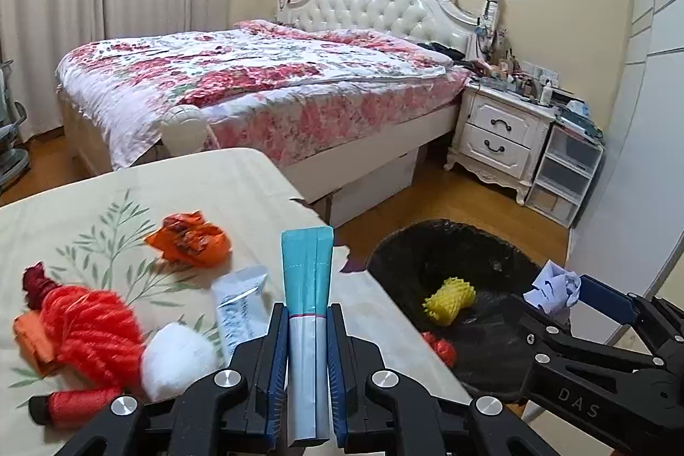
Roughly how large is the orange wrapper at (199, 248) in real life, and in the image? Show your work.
Actual size ≈ 5.4 cm
Opposite edges: (164, 219), (218, 265)
Size in pixels = sqrt((218 - 164)^2 + (265 - 219)^2) = 71 px
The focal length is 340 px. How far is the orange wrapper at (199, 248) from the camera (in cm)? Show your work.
Distance from the camera = focal length * actual size / size in pixels = 340 * 5.4 / 71 = 25.9 cm
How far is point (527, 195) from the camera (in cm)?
160.9
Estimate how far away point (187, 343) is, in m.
0.168
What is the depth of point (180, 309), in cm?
22.3
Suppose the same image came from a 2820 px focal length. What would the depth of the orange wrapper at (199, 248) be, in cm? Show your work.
Distance from the camera = focal length * actual size / size in pixels = 2820 * 5.4 / 71 = 214.5 cm
